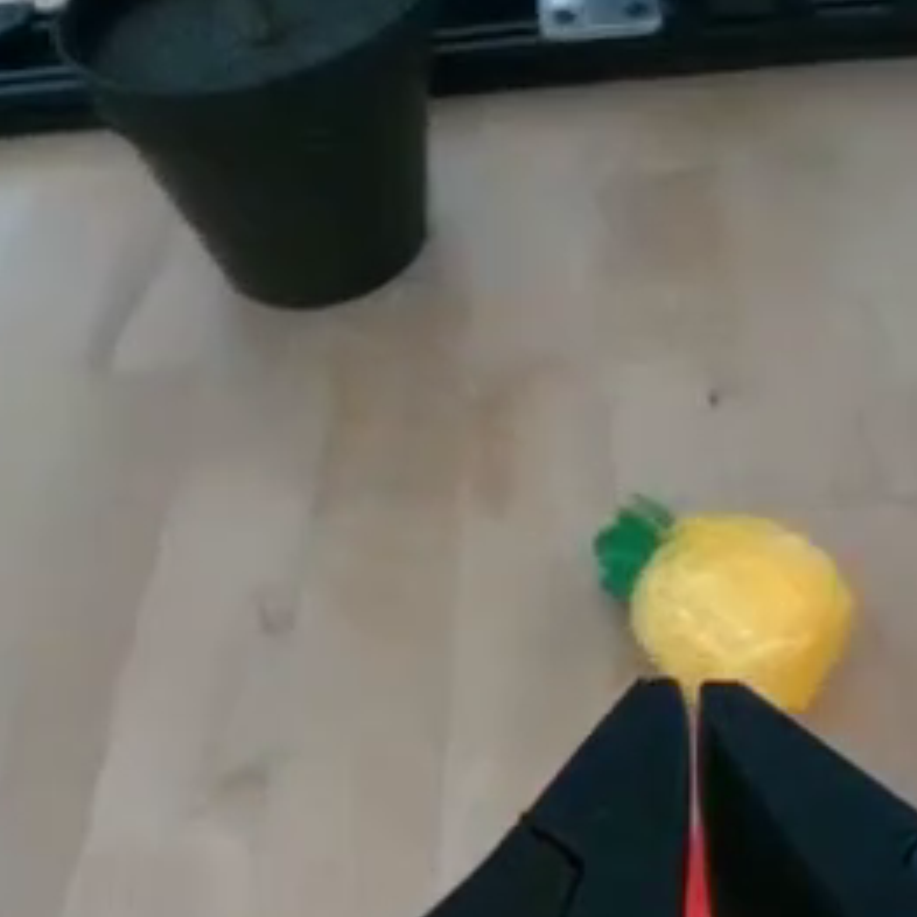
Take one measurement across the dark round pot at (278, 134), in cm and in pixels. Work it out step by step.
True span ≈ 10.0 cm
Edges: (99, 105), (425, 105)
Span in the image = 425 − 99 = 326 px
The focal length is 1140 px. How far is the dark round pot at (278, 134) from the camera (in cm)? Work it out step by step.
Distance from the camera = focal length × true span / span in the image = 1140 × 10.0 / 326 = 35.0 cm
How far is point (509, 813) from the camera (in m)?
0.29
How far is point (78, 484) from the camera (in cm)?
36.5
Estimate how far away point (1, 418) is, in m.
0.39
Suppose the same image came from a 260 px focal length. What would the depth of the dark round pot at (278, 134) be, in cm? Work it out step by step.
Distance from the camera = focal length × true span / span in the image = 260 × 10.0 / 326 = 8.0 cm
